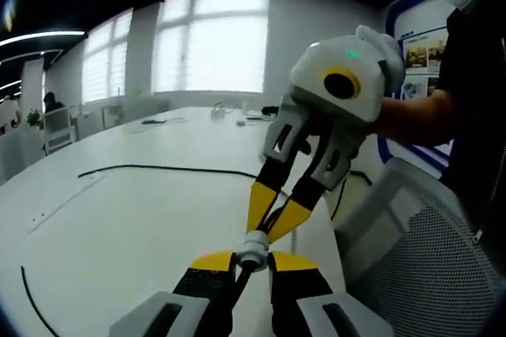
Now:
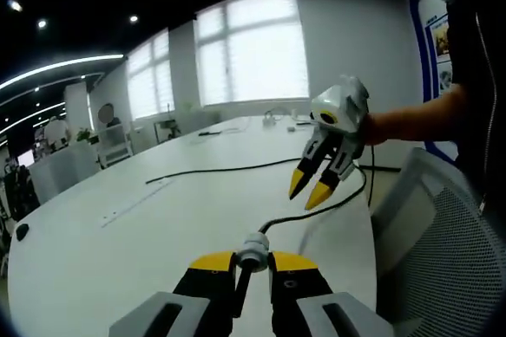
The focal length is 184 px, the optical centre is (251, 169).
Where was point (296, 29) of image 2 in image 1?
[262, 23]
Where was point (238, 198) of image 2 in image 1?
[175, 202]
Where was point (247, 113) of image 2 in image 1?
[197, 103]
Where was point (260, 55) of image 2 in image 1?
[219, 46]
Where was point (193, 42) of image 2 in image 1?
[154, 26]
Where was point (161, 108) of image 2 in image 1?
[112, 92]
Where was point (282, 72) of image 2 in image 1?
[239, 65]
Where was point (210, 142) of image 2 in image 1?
[153, 131]
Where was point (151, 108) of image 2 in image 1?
[102, 92]
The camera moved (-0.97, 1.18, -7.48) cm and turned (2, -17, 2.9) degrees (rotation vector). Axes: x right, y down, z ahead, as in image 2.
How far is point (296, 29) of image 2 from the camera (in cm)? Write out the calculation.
Same point in image 1: (262, 23)
Lens distortion: too large to triangulate
Depth by eye ≈ 186.6 cm
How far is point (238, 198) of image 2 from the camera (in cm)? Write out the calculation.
Same point in image 1: (175, 202)
Lens distortion: too large to triangulate
Depth by eye ≈ 44.1 cm
